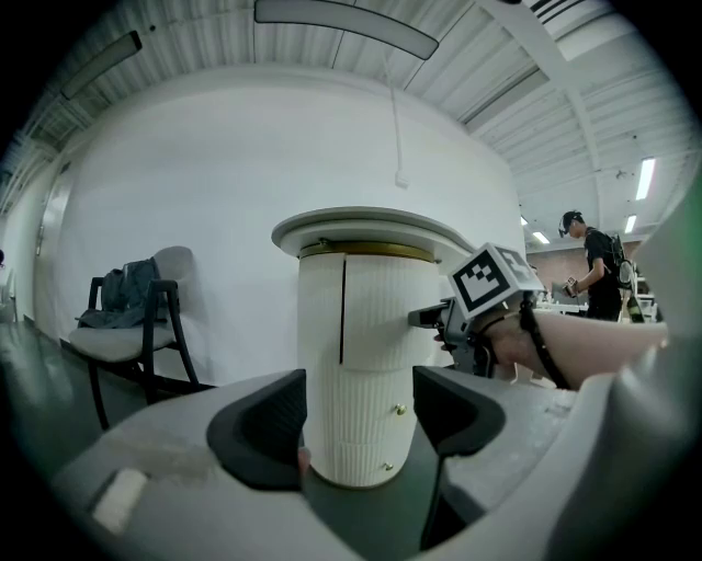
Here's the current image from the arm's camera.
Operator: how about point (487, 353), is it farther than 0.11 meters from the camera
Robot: yes
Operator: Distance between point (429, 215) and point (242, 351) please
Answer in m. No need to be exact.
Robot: The Euclidean distance from point (429, 215) to point (242, 351) measures 1.32 meters.
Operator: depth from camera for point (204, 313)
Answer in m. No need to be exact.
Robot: The z-distance from the camera to point (204, 313) is 0.61 meters.
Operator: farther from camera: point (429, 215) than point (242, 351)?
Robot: yes
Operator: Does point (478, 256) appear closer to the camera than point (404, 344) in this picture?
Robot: yes
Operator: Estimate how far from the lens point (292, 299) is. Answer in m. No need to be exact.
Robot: Relative to the camera, point (292, 299) sits at a depth of 0.74 meters.
